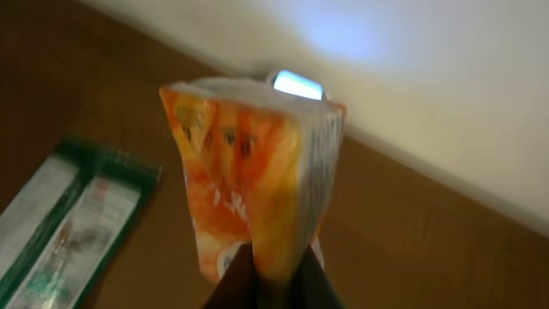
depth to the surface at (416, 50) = 30.7 centimetres
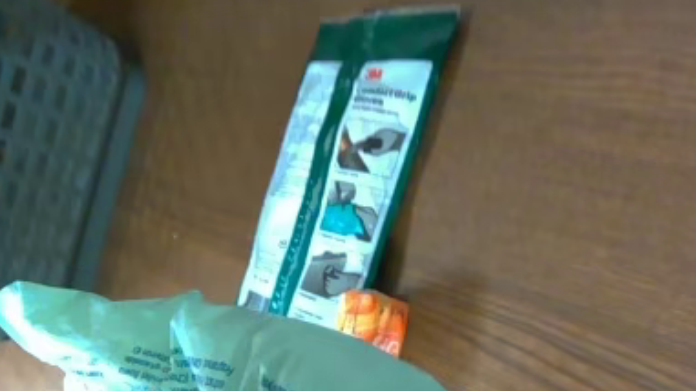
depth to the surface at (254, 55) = 57.9 centimetres
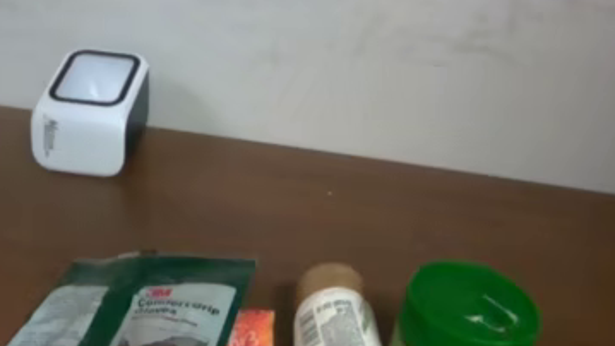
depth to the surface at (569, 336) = 40.3 centimetres
